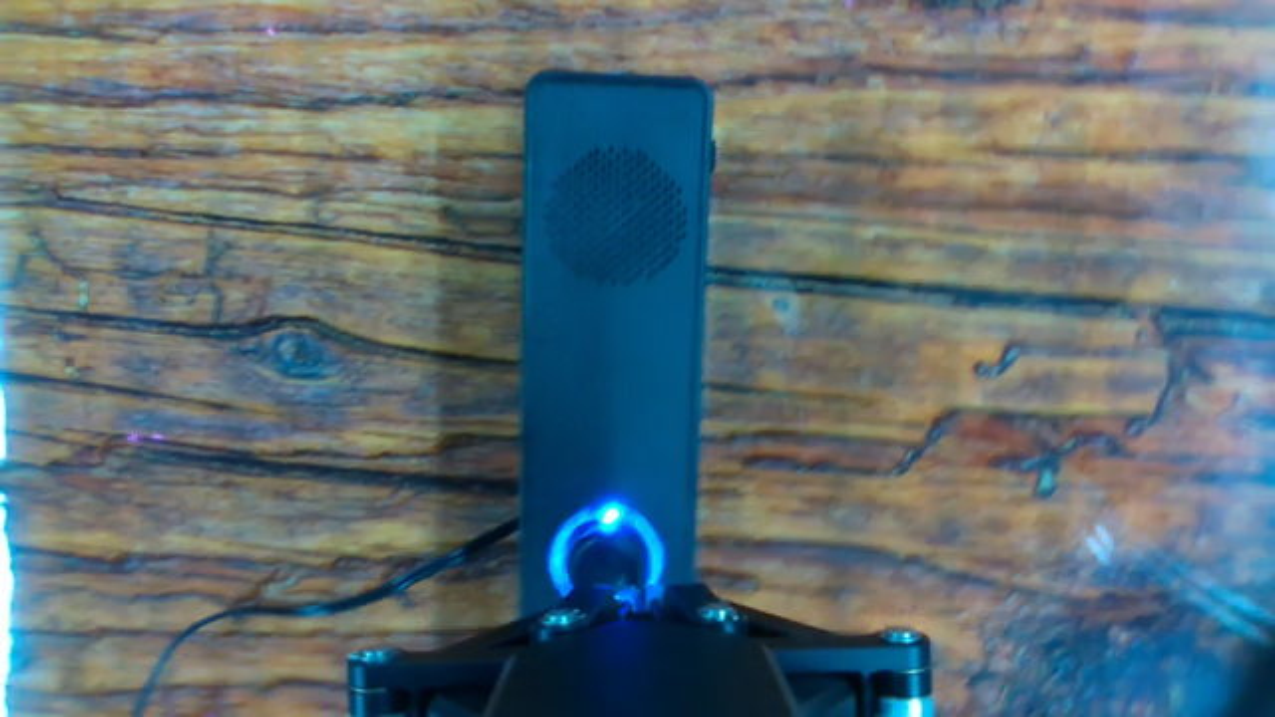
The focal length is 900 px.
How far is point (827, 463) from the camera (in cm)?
34.6
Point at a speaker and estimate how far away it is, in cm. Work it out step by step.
Pixel: (618, 126)
Endpoints: (522, 341), (699, 346)
Apparent size = √((699 − 522)² + (346 − 341)²) = 177 px
Physical size ≈ 5.7 cm
Depth = focal length × physical size / apparent size = 900 × 5.7 / 177 = 29.0 cm
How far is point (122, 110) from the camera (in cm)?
35.1
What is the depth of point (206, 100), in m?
0.347
